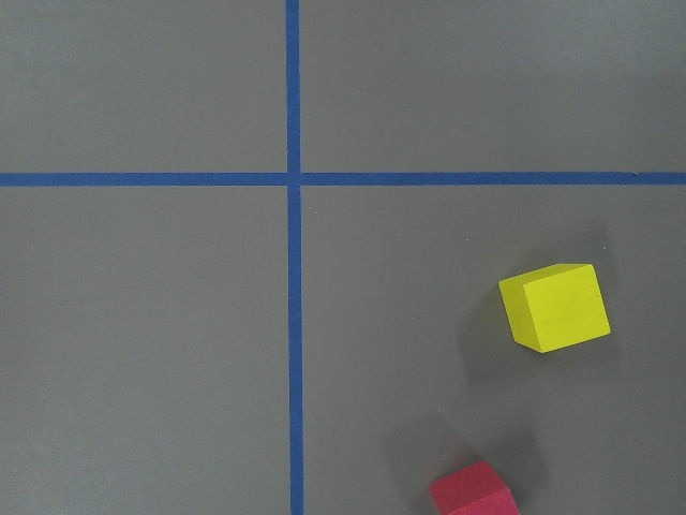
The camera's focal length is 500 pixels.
point column 477, row 160 z distance from camera (cm): 38.4
viewer distance to point column 451, row 100 (cm): 38.3
true distance point column 477, row 160 to point column 236, row 429 (cm): 27.6
measured depth of point column 487, row 151 (cm): 38.5
point column 451, row 100 ↔ point column 359, row 442 distance (cm): 27.2
camera depth of point column 560, row 33 (cm): 38.7
